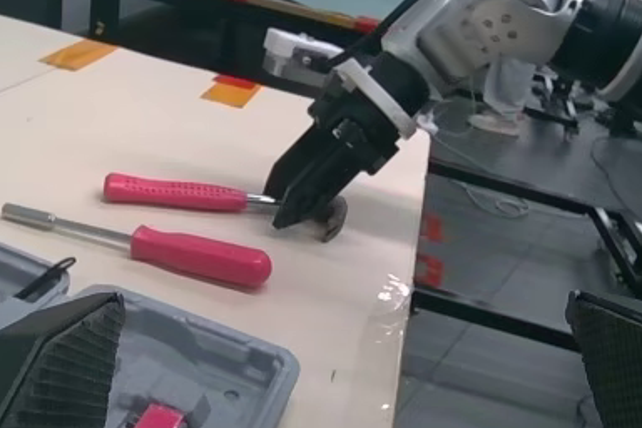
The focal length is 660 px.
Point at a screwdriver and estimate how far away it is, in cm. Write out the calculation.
Pixel: (218, 261)
Edges: (3, 213), (270, 272)
Apparent size = √((270 − 3)² + (272 − 213)²) = 273 px
True size ≈ 17.3 cm
Distance = focal length × true size ÷ apparent size = 660 × 17.3 ÷ 273 = 41.8 cm
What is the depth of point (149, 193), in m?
0.460
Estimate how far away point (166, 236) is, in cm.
40.1
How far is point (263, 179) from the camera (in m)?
0.538
